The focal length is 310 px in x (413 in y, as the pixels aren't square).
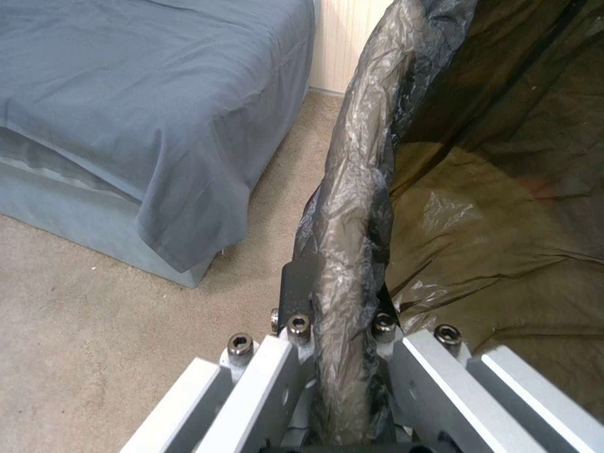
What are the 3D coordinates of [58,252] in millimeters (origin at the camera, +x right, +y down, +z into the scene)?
(-515, 35, 651)

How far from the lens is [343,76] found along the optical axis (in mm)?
1055

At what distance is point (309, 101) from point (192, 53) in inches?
22.53

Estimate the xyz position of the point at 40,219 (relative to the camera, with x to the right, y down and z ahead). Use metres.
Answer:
(-0.556, -0.019, 0.655)

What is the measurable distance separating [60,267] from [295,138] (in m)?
0.621

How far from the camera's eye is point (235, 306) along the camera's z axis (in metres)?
0.594

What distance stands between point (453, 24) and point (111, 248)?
0.675 meters

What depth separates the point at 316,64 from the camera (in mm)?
1061

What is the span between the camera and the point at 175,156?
1.358 ft

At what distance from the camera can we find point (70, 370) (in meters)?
0.512

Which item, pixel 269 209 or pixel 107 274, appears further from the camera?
pixel 269 209

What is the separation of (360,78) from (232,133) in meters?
0.410

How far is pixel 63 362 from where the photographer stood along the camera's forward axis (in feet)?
1.705

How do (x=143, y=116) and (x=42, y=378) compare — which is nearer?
(x=143, y=116)

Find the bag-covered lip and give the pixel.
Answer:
[352, 207]

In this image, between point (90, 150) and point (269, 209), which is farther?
point (269, 209)

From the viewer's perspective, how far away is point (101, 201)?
0.533 metres

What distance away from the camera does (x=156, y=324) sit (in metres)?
0.566
